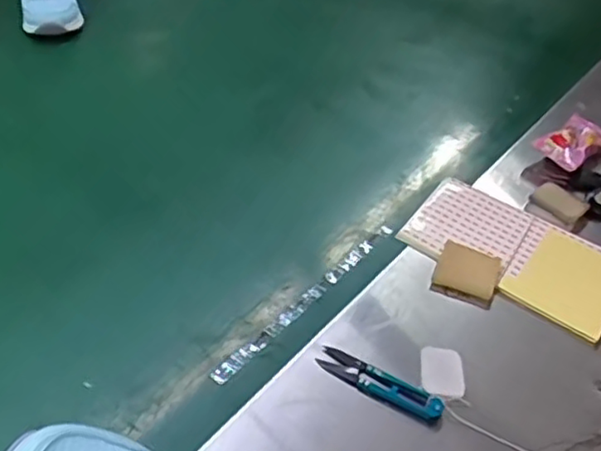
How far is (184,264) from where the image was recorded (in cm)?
66.5

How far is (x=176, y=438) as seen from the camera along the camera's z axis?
50.9 centimetres

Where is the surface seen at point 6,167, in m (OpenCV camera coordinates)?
(-0.317, -0.062, 0.721)

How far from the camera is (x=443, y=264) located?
616mm

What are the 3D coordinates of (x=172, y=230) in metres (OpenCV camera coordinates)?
(-0.139, 0.006, 0.715)

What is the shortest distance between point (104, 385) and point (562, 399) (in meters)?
0.378

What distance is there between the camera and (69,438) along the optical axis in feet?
1.089

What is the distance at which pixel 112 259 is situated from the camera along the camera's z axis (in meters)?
0.662

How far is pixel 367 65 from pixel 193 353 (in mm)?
524

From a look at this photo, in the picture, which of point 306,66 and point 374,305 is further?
point 306,66

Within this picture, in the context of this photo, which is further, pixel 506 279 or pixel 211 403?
pixel 506 279

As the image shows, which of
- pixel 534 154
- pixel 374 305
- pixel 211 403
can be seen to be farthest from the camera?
pixel 534 154

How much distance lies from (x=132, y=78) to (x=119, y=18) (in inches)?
5.80

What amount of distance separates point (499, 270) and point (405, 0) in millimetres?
644

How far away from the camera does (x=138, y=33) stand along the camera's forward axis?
35.99 inches

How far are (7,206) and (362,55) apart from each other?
0.511 meters

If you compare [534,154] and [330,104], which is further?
[330,104]

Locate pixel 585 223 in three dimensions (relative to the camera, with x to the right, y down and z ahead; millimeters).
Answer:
(314, -2, 700)

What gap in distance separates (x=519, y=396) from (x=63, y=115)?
23.95 inches

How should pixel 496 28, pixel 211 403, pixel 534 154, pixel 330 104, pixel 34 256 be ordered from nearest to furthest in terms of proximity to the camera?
1. pixel 211 403
2. pixel 34 256
3. pixel 534 154
4. pixel 330 104
5. pixel 496 28

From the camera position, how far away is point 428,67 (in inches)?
37.29

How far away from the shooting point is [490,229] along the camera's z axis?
675 mm

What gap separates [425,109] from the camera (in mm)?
855
